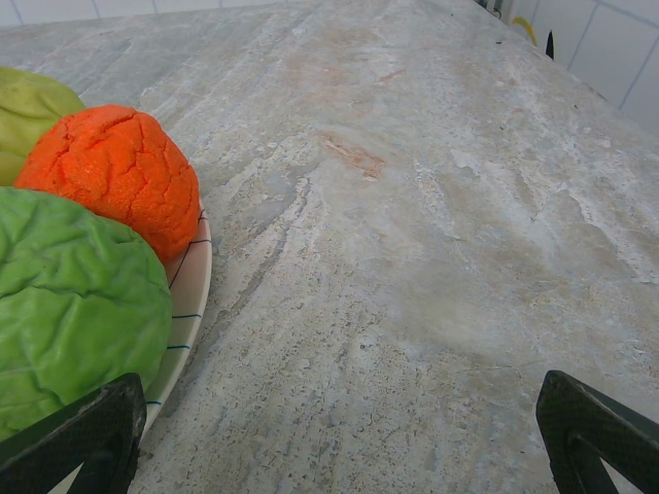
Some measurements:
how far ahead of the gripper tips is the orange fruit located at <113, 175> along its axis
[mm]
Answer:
54 mm.
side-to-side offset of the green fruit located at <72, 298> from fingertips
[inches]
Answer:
2.4 in left.
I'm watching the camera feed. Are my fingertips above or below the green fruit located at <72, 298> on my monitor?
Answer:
Below.
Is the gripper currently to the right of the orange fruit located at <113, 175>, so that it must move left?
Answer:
Yes.
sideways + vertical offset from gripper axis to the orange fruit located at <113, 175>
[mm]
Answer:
73 mm left, 38 mm up.
